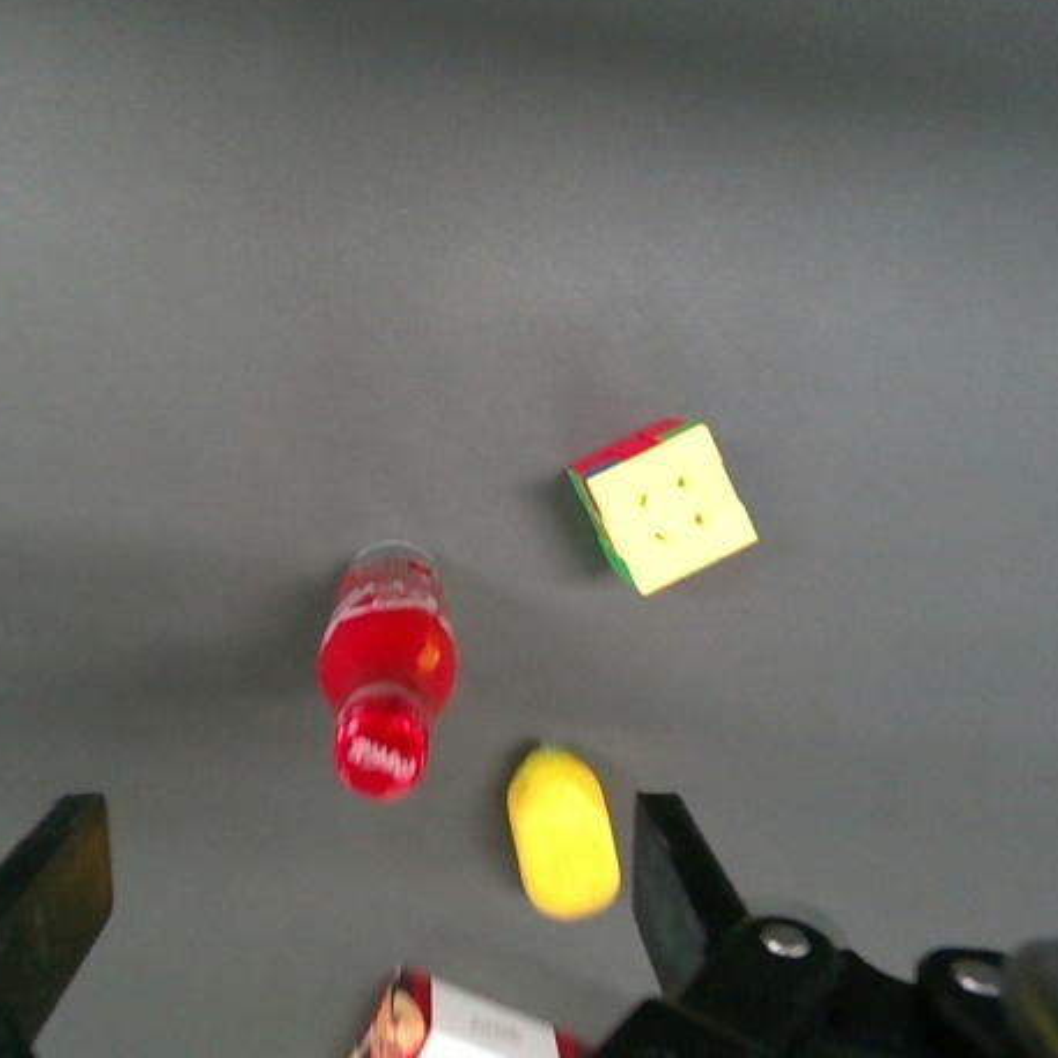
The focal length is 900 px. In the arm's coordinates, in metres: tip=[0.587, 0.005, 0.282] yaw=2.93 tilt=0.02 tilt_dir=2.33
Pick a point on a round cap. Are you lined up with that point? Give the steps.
Round cap: at (378, 728)
Spot straight below the gripper: (386, 564)
Error right in the image ≈ -0.001 m
Error up in the image ≈ -0.025 m
Image right, in the arm's axes = (cos(yaw), sin(yaw)) = (cos(2.93), sin(2.93)) = (-0.978, 0.210)
Image up, in the arm's axes = (-sin(yaw), cos(yaw)) = (-0.210, -0.978)
Move = error right × image right + error up × image up = -0.001 × (-0.978, 0.210) + (-0.025) × (-0.210, -0.978) = (0.006, 0.024) m
Goal = tip + move = (0.587, 0.005) + (0.006, 0.024) = (0.593, 0.029) m
Distance to move = √(0.006² + 0.024²) = 0.025 m
Lined up (within 0.02 m)? 0.025 ≥ 0.02, so no
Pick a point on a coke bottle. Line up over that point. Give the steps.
Coke bottle: at (390, 658)
Spot straight below the gripper: (386, 564)
Error right in the image ≈ 0.002 m
Error up in the image ≈ -0.015 m
Image right, in the arm's axes = (cos(yaw), sin(yaw)) = (cos(2.93), sin(2.93)) = (-0.978, 0.210)
Image up, in the arm's axes = (-sin(yaw), cos(yaw)) = (-0.210, -0.978)
Move = error right × image right + error up × image up = 0.002 × (-0.978, 0.210) + (-0.015) × (-0.210, -0.978) = (0.001, 0.015) m
Goal = tip + move = (0.587, 0.005) + (0.001, 0.015) = (0.588, 0.020) m
Distance to move = √(0.001² + 0.015²) = 0.015 m
Lined up before the move (within 0.02 m)? 0.015 < 0.02, so yes
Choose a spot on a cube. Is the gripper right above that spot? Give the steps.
Cube: at (656, 491)
Spot straight below the gripper: (386, 564)
Error right in the image ≈ 0.111 m
Error up in the image ≈ 0.026 m
Image right, in the arm's axes = (cos(yaw), sin(yaw)) = (cos(2.93), sin(2.93)) = (-0.978, 0.210)
Image up, in the arm's axes = (-sin(yaw), cos(yaw)) = (-0.210, -0.978)
Move = error right × image right + error up × image up = 0.111 × (-0.978, 0.210) + 0.026 × (-0.210, -0.978) = (-0.114, -0.002) m
Goal = tip + move = (0.587, 0.005) + (-0.114, -0.002) = (0.473, 0.003) m
Distance to move = √((-0.114)² + (-0.002)²) = 0.114 m
Lined up (within 0.02 m)? 0.114 ≥ 0.02, so no
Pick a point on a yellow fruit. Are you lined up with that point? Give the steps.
Yellow fruit: at (554, 802)
Spot straight below the gripper: (386, 564)
Error right in the image ≈ 0.070 m
Error up in the image ≈ -0.107 m
Image right, in the arm's axes = (cos(yaw), sin(yaw)) = (cos(2.93), sin(2.93)) = (-0.978, 0.210)
Image up, in the arm's axes = (-sin(yaw), cos(yaw)) = (-0.210, -0.978)
Move = error right × image right + error up × image up = 0.070 × (-0.978, 0.210) + (-0.107) × (-0.210, -0.978) = (-0.046, 0.119) m
Goal = tip + move = (0.587, 0.005) + (-0.046, 0.119) = (0.541, 0.124) m
Distance to move = √((-0.046)² + 0.119²) = 0.128 m
Lined up (within 0.02 m)? 0.128 ≥ 0.02, so no
